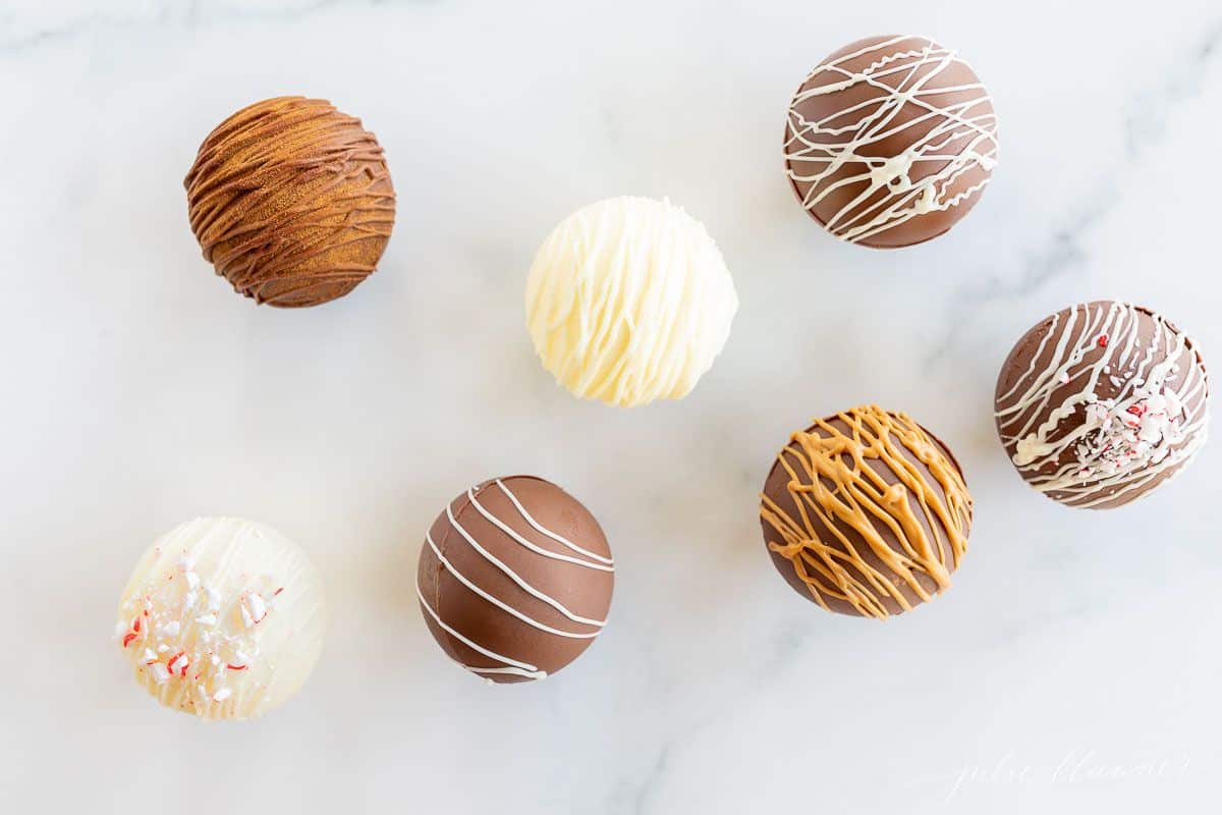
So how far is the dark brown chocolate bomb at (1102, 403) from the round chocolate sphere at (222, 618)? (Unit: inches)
approximately 10.2 inches
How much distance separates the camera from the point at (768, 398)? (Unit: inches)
approximately 16.3 inches
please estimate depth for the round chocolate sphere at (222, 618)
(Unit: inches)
approximately 14.6 inches
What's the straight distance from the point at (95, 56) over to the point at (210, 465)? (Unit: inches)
approximately 5.4 inches
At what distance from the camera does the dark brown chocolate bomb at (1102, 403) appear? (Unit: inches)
approximately 14.6 inches
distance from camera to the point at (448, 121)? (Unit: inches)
approximately 16.4 inches
